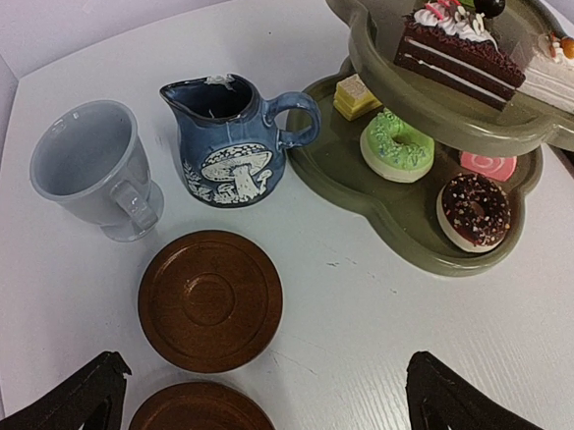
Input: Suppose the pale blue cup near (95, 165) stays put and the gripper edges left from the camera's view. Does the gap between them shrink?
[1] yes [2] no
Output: [1]
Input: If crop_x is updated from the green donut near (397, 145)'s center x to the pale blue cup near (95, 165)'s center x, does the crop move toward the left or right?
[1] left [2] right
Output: [1]
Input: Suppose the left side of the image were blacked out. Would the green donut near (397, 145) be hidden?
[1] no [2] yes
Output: [1]
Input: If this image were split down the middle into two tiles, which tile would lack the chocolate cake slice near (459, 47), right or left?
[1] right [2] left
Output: [2]
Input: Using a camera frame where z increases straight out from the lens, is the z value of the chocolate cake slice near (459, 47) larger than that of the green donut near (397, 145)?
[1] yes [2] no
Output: [2]
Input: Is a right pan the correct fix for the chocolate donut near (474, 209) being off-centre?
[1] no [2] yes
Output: [2]
